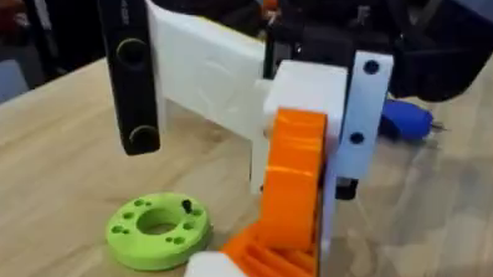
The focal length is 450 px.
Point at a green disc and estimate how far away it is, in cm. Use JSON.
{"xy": [159, 225], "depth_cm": 42.7}
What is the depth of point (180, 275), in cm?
38.1
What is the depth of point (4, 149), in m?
0.525
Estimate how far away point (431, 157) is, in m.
0.555
